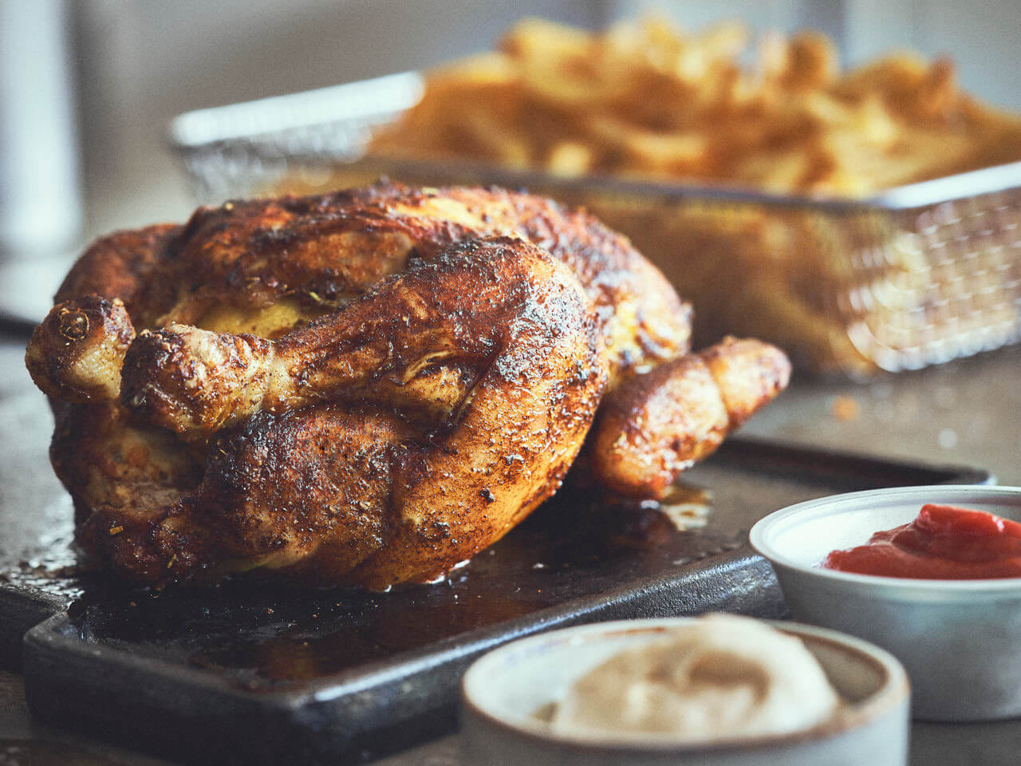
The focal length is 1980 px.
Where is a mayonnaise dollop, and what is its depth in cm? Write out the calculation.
Location: (702, 686)
Edges: (557, 707), (824, 674)
Size in the image = sqrt((824 - 557)^2 + (707 - 674)^2) = 269 px
Actual size ≈ 5.0 cm
Depth = focal length * actual size / size in the image = 1980 * 5.0 / 269 = 36.8 cm
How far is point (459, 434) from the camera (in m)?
0.492
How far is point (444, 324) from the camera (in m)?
0.490
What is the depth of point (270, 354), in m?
0.480
